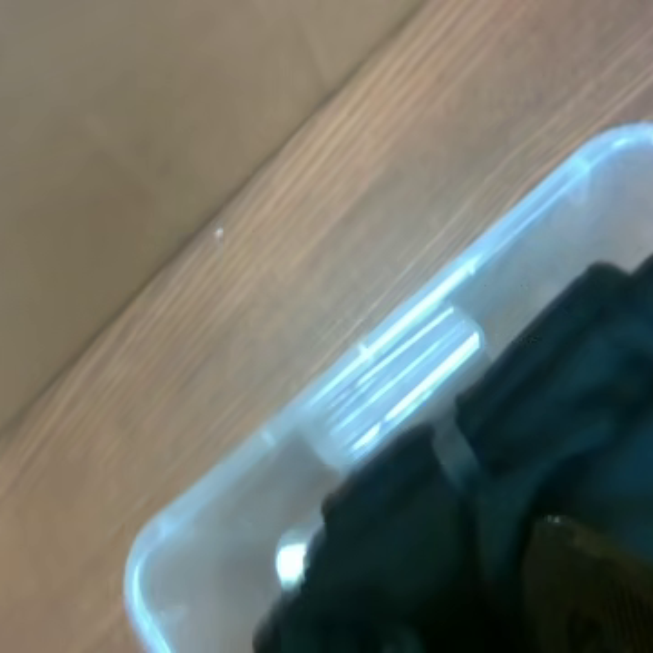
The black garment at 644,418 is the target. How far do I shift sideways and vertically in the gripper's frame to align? 13.6 cm right; 4.6 cm down.
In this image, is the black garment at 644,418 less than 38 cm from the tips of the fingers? Yes.
